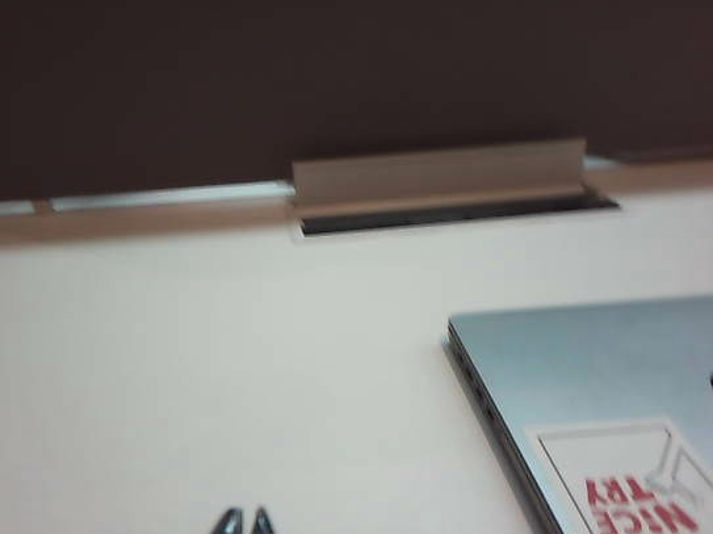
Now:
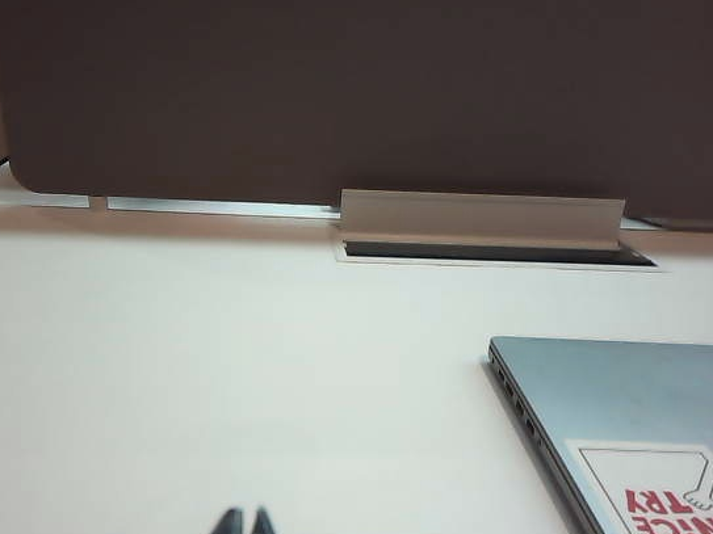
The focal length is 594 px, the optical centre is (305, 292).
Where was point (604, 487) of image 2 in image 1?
[564, 479]
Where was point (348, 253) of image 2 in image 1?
[306, 232]
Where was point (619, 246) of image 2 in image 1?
[582, 188]
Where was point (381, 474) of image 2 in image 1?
[341, 488]
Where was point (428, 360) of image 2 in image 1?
[389, 348]
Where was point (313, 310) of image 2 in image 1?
[270, 305]
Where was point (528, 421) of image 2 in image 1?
[488, 409]
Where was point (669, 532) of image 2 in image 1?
[630, 524]
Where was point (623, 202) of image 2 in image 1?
[583, 142]
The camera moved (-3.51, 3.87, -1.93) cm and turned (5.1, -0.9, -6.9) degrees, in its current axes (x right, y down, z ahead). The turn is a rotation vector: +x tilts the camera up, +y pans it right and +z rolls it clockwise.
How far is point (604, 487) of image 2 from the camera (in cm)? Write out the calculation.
In image 1: (564, 479)
Lens distortion: small
Without the rotation = (564, 479) rotated by (-5.1, 0.9, 6.9) degrees = (556, 572)
Disparity in y = 572 − 487 = 85 px
Pixels from centre = 572 − 292 = 280 px
Depth = (focal length × move down − pixels from centre × move ahead) / disparity = (594 × 3.87 − 280 × (-1.93)) / 85 = (2298.78 − (-540.4)) / 85 = 2839.18 / 85 = 33.4 cm
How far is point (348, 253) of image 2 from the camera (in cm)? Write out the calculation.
In image 1: (306, 232)
Lens distortion: small
Without the rotation = (306, 232) rotated by (-5.1, 0.9, 6.9) degrees = (319, 286)
Disparity in y = 286 − 253 = 33 px
Pixels from centre = 286 − 292 = -6 px
Depth = (focal length × move down − pixels from centre × move ahead) / disparity = (594 × 3.87 − (-6) × (-1.93)) / 33 = (2298.78 − 11.58) / 33 = 2287.2 / 33 = 69.3 cm
